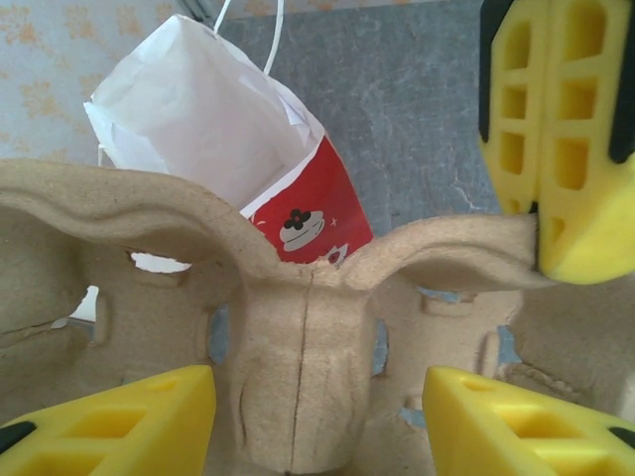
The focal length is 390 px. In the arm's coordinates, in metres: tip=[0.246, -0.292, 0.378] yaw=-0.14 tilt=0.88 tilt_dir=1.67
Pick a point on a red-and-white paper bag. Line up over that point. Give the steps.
Red-and-white paper bag: pixel (208, 119)
Spot straight below the gripper: (317, 383)
Error right in the image ≈ -0.194 m
Error up in the image ≈ 0.296 m
Image right, in the arm's axes = (cos(yaw), sin(yaw)) = (cos(-0.14), sin(-0.14)) = (0.990, -0.140)
Image up, in the arm's axes = (-sin(yaw), cos(yaw)) = (0.140, 0.990)
Move = error right × image right + error up × image up = -0.194 × (0.990, -0.140) + 0.296 × (0.140, 0.990) = (-0.151, 0.320) m
Target = tip + move = (0.246, -0.292) + (-0.151, 0.320) = (0.095, 0.028) m
Length of the move = √((-0.151)² + 0.320²) = 0.354 m
Lined up before the move (within 0.02 m)? 0.354 ≥ 0.02, so no
